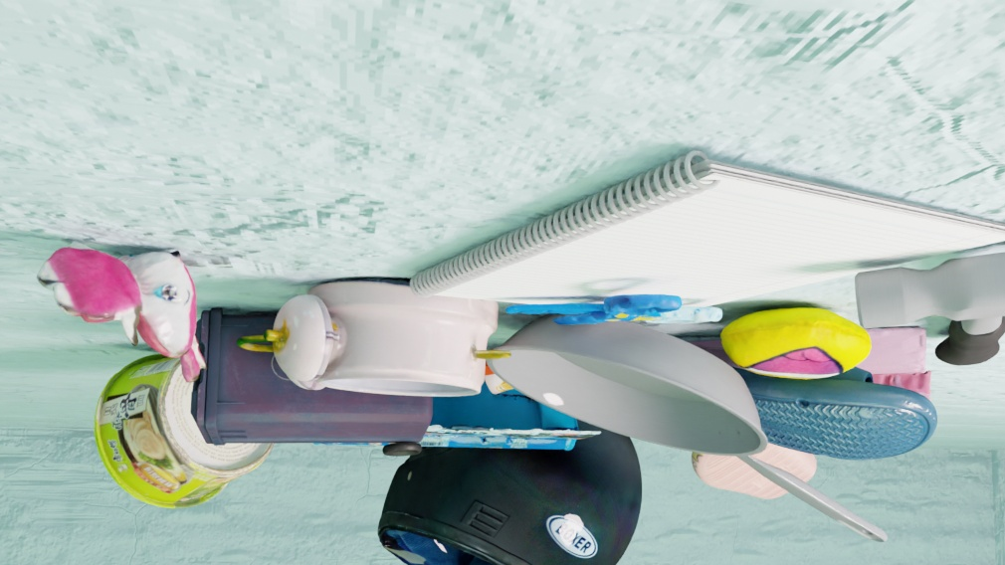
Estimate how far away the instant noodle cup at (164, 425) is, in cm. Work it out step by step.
Edges: (105, 385), (222, 488)
True size across the view ≈ 14.2 cm
Apparent size = √((222 − 105)² + (488 − 385)²) = 156 px
Focal length ≈ 910 px
Distance from the camera = focal length × true size / apparent size = 910 × 14.2 / 156 = 82.8 cm
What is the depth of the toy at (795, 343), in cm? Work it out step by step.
Edges: (721, 343), (871, 343)
True size across the view ≈ 9.8 cm
Apparent size = 871 − 721 = 150 px
Distance from the camera = focal length × true size / apparent size = 910 × 9.8 / 150 = 59.5 cm
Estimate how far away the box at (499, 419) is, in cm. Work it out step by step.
Edges: (428, 427), (600, 432)
True size across the view ≈ 15.6 cm
Apparent size = √((600 − 428)² + (432 − 427)²) = 172 px
Distance from the camera = focal length × true size / apparent size = 910 × 15.6 / 172 = 82.5 cm
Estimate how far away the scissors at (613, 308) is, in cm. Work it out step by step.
Edges: (505, 310), (722, 310)
True size across the view ≈ 12.4 cm
Apparent size = 722 − 505 = 217 px
Distance from the camera = focal length × true size / apparent size = 910 × 12.4 / 217 = 52.0 cm
